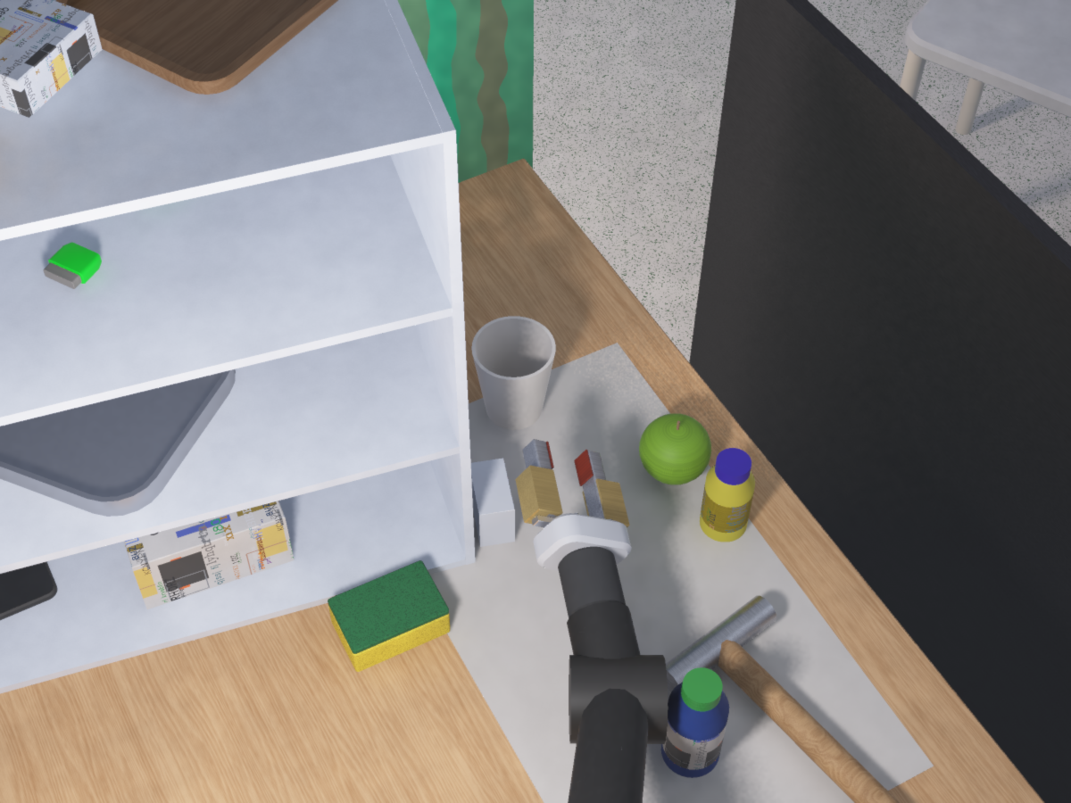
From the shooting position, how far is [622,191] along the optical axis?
2.70 m

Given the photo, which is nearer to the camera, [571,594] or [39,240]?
[39,240]

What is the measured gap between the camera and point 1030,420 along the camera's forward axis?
4.998 feet

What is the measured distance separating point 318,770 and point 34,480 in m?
0.32

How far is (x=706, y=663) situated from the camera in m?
1.28

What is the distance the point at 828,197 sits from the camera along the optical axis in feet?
5.56

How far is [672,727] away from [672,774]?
0.215 feet

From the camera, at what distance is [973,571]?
1.73 m

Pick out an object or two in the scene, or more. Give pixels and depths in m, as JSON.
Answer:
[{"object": "plug", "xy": [72, 265], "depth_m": 1.110}, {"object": "bottle", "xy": [727, 496], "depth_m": 1.329}]

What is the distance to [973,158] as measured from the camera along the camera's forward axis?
147.2 cm

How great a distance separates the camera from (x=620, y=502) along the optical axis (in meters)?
1.30

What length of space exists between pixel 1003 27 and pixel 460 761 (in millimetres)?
1499

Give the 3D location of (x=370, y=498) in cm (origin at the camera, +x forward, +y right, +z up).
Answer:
(139.8, -14.8, -8.7)

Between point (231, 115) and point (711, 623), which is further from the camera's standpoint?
point (711, 623)

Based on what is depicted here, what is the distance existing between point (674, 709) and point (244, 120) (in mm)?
543

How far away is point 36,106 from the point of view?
98.2cm

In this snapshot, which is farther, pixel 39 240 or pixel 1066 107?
pixel 1066 107

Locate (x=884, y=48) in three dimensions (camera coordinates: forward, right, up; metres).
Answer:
(2.943, 0.659, 0.666)
